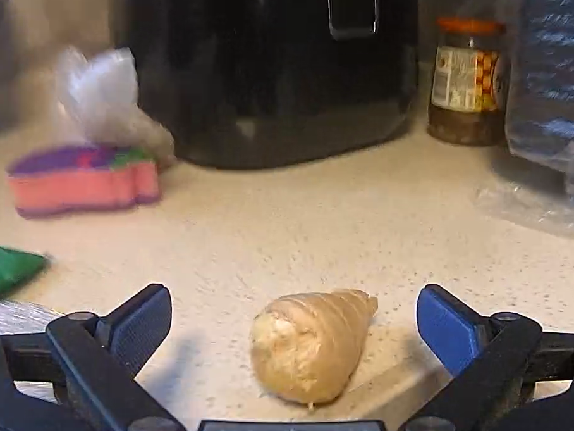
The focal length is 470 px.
* **required jaw opening for the ginger stub at pixel [312, 345]:** 4 centimeters.
* **less depth (the cooker at pixel [261, 21] vs the ginger stub at pixel [312, 345]):** The ginger stub.
* **the bench at pixel [287, 218] distance from viewpoint:** 28 centimeters.
